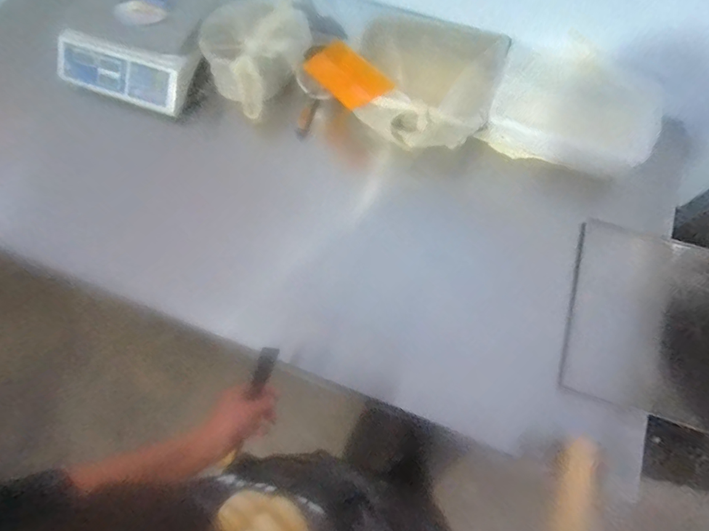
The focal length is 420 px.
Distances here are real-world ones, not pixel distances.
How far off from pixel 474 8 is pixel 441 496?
1409mm

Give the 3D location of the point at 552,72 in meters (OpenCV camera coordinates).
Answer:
(0.422, -0.412, 0.878)

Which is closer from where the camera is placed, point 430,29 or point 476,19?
point 430,29

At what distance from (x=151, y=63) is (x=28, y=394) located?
680 mm

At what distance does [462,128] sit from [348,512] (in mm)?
702

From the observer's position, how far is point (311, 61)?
0.83 m

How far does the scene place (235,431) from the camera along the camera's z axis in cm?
60.0

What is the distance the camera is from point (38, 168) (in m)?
1.01

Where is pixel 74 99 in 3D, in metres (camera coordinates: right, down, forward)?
(-0.654, -0.389, 0.967)

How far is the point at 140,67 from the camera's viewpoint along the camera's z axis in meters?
0.87

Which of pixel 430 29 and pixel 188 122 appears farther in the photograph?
pixel 188 122

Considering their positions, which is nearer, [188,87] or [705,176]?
[188,87]

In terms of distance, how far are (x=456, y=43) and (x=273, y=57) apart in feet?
1.24

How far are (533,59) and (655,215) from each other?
416 millimetres

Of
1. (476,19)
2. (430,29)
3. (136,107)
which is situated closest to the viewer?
(430,29)

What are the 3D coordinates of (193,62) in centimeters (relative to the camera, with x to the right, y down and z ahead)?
(-34.9, -44.0, 89.2)

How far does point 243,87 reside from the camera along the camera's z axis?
875 mm

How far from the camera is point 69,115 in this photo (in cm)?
101.1

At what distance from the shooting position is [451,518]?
1256mm

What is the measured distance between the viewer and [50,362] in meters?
0.71

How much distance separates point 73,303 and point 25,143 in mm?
582

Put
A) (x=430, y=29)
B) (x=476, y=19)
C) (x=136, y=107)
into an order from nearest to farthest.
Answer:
(x=430, y=29) < (x=136, y=107) < (x=476, y=19)

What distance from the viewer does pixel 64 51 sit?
34.17 inches
